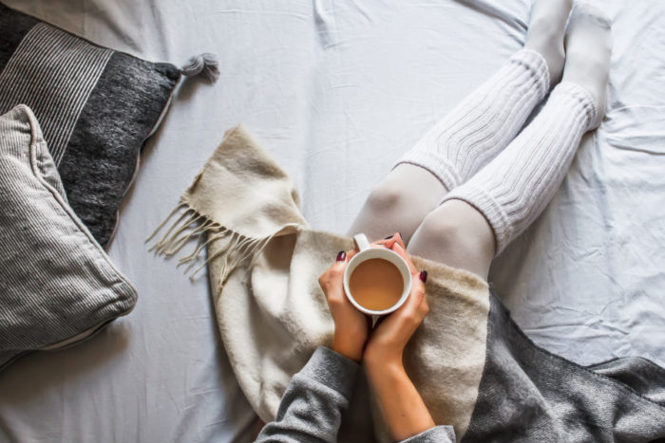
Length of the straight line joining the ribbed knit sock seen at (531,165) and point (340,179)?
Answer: Close to 1.0 ft.
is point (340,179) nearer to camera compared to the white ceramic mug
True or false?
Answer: false
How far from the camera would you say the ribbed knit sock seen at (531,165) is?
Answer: Around 3.8 ft.
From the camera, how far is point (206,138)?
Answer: 4.2 ft.
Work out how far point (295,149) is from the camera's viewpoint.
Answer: I'd say 4.2 ft.
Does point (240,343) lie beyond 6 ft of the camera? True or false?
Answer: false
